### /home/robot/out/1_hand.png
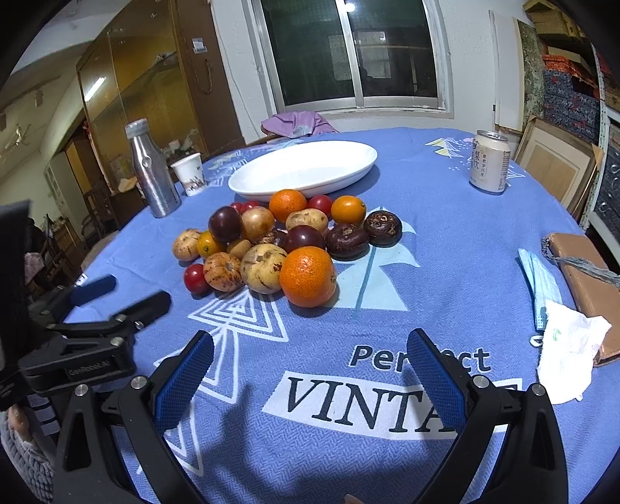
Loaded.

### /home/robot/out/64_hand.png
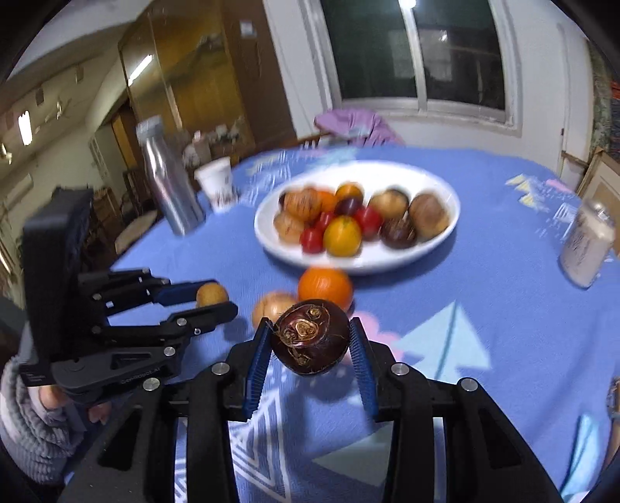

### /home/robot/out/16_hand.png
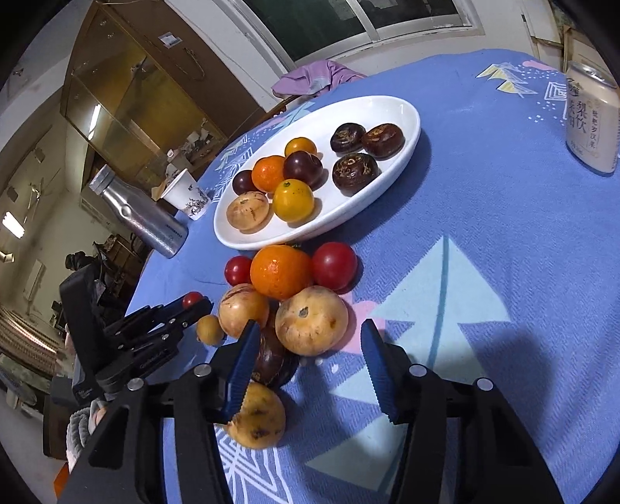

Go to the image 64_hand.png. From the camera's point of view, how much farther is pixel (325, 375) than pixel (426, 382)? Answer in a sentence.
The extra depth of pixel (325, 375) over pixel (426, 382) is 0.099 metres.
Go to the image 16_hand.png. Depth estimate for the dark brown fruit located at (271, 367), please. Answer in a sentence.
The z-distance from the camera to the dark brown fruit located at (271, 367) is 0.139 metres.
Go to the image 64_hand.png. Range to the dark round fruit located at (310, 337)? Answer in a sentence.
The estimated depth of the dark round fruit located at (310, 337) from the camera is 0.109 metres.
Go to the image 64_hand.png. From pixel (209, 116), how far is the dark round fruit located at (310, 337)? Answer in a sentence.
Between pixel (209, 116) and the dark round fruit located at (310, 337), the distance is 1.614 metres.
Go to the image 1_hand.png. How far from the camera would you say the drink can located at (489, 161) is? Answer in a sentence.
The camera sees the drink can located at (489, 161) at a depth of 0.250 metres.
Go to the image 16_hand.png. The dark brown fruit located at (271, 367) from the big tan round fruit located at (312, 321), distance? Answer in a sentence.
The segment joining the dark brown fruit located at (271, 367) and the big tan round fruit located at (312, 321) has a length of 0.042 metres.
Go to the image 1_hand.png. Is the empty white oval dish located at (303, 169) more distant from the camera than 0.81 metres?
Nope.
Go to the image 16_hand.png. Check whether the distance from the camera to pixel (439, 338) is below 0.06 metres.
Nope.
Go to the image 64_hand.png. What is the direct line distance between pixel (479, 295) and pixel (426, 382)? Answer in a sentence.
The distance separating pixel (479, 295) and pixel (426, 382) is roughly 0.166 metres.
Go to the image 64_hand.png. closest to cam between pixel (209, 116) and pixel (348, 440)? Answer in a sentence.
Looking at pixel (209, 116) and pixel (348, 440), what sits nearer the lens is pixel (348, 440).
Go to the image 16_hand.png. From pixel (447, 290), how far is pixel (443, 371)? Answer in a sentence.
The estimated distance from pixel (443, 371) to pixel (447, 290) is 0.047 metres.
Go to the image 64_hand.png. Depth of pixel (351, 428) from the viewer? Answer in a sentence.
The camera sees pixel (351, 428) at a depth of 0.132 metres.
